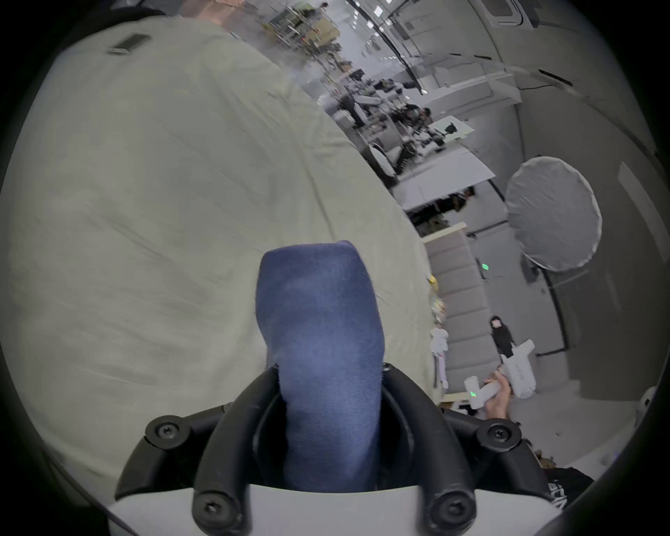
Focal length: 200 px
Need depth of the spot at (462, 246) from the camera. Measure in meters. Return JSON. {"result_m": 1.245}
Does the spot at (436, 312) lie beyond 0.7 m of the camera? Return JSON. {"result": true}
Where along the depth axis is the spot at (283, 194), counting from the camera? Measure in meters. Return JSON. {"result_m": 0.346}
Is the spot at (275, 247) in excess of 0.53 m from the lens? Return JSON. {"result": false}
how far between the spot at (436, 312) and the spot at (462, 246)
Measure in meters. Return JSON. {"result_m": 0.567}
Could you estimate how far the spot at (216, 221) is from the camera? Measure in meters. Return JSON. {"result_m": 0.224}
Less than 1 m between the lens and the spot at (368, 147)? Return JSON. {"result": false}
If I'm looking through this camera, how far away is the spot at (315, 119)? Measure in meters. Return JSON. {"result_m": 0.615}
